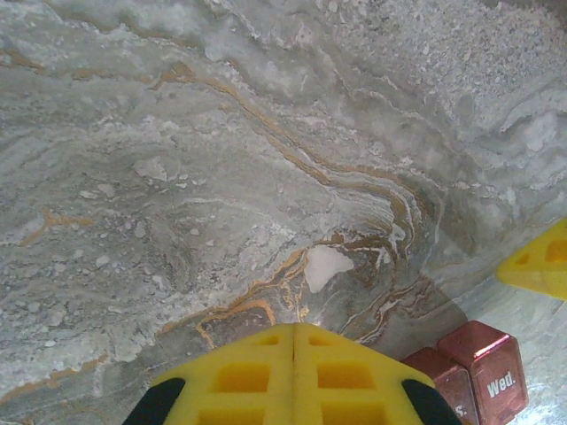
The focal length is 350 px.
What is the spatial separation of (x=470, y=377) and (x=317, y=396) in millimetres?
123

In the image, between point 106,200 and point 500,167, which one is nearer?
point 106,200

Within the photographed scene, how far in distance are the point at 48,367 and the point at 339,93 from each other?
14.3 centimetres

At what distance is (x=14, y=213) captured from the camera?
107mm

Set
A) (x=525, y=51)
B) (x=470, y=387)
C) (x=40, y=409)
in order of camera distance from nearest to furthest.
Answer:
1. (x=40, y=409)
2. (x=470, y=387)
3. (x=525, y=51)

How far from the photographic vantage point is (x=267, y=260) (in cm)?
13.5

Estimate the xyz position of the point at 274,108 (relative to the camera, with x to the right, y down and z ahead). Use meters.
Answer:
(-0.005, -0.039, 0.130)

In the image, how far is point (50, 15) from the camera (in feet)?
0.346

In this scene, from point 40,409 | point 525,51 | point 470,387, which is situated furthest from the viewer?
point 525,51

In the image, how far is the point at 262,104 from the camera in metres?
0.129

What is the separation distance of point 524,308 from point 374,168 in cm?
11.9

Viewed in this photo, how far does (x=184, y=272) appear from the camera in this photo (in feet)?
0.412

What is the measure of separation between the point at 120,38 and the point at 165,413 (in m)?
0.111

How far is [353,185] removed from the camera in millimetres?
144

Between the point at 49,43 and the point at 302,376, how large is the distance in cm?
12.0

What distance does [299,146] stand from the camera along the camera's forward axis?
135 mm

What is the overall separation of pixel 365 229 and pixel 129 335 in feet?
0.325

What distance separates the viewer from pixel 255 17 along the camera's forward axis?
0.125m

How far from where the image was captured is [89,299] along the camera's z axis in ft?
0.381

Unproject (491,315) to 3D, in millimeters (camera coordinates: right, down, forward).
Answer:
(104, 52, 176)

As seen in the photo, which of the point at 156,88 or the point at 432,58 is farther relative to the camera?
the point at 432,58

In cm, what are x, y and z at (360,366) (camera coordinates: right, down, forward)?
(1.4, 3.0, 6.8)

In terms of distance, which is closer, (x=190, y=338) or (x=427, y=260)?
(x=190, y=338)
